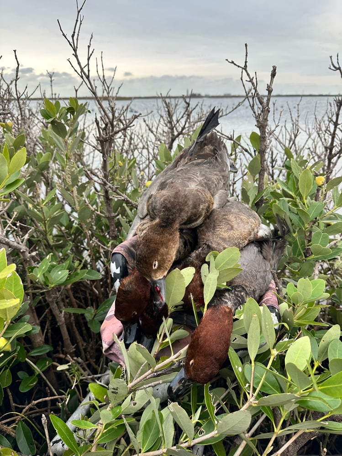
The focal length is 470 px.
The camera is separated from the redhead duck @ (181, 202) by 755 mm.
From the viewpoint of this photo, the spot at pixel (64, 230) is 995 mm away.
The real-world distance between the redhead duck @ (181, 202) and the spot at pixel (64, 230) is approximately 343 mm.
